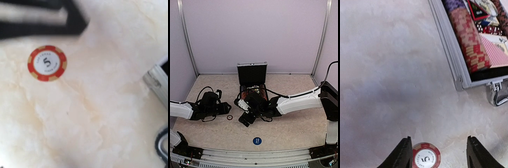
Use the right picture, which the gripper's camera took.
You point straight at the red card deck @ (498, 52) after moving 107 mm right and 31 mm up.
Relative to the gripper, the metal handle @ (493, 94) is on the right.
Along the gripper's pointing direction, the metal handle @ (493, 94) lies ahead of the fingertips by 96 mm.
